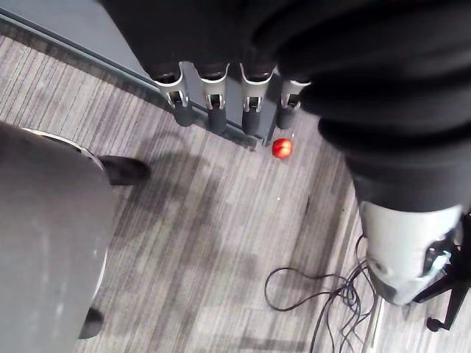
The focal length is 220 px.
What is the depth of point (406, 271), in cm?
10.4
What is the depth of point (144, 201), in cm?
56.5
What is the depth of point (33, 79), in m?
0.477
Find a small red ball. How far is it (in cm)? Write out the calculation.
Location: (282, 148)
Endpoints: (282, 137), (282, 158)
Size in pixels = 158 - 137 = 21 px
Actual size ≈ 6.0 cm
Distance = focal length * actual size / size in pixels = 220 * 6.0 / 21 = 62.9 cm
